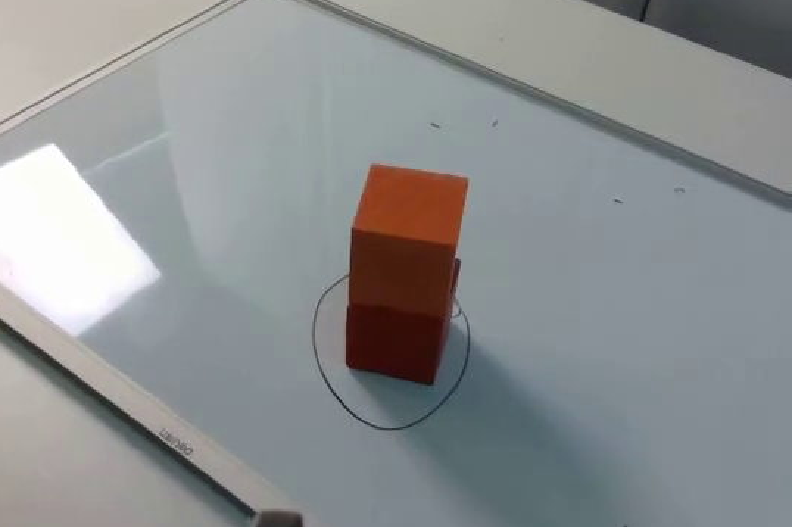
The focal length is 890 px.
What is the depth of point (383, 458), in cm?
44.8
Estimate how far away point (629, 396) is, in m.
0.475
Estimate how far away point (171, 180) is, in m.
0.593
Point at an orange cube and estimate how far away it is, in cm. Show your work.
Location: (408, 239)
Endpoints: (394, 309), (415, 171)
Size in the image = √((415 - 394)² + (309 - 171)²) = 140 px
Actual size ≈ 6.8 cm
Distance = focal length × actual size / size in the image = 890 × 6.8 / 140 = 43.2 cm
